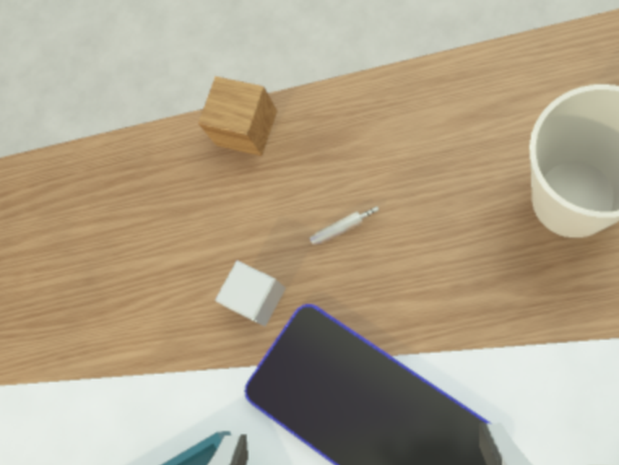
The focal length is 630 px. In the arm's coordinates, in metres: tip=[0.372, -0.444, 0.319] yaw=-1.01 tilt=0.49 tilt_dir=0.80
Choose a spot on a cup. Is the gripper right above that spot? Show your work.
Cup: at (598, 158)
Where the gripper would land: (414, 426)
Gap right in the picture ≈ 0.131 m
Gap up in the picture ≈ 0.164 m
Picture right, in the arm's axes = (cos(yaw), sin(yaw)) = (cos(-1.01), sin(-1.01)) = (0.532, -0.847)
Picture up, in the arm's axes = (-sin(yaw), cos(yaw)) = (0.847, 0.532)
Move = gap right × picture right + gap up × picture up = 0.131 × (0.532, -0.847) + 0.164 × (0.847, 0.532) = (0.209, -0.024) m
Goal = tip + move = (0.372, -0.444) + (0.209, -0.024) = (0.581, -0.468) m
Distance to move = √(0.209² + (-0.024)²) = 0.210 m
Lined up (within 0.02 m)? 0.210 ≥ 0.02, so no
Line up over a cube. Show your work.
Cube: at (251, 293)
Where the gripper would land: (414, 426)
Gap right in the picture ≈ -0.098 m
Gap up in the picture ≈ 0.088 m
Picture right, in the arm's axes = (cos(yaw), sin(yaw)) = (cos(-1.01), sin(-1.01)) = (0.532, -0.847)
Picture up, in the arm's axes = (-sin(yaw), cos(yaw)) = (0.847, 0.532)
Move = gap right × picture right + gap up × picture up = -0.098 × (0.532, -0.847) + 0.088 × (0.847, 0.532) = (0.022, 0.130) m
Goal = tip + move = (0.372, -0.444) + (0.022, 0.130) = (0.394, -0.314) m
Distance to move = √(0.022² + 0.130²) = 0.132 m
Lined up before the move (within 0.02 m)? 0.132 ≥ 0.02, so no
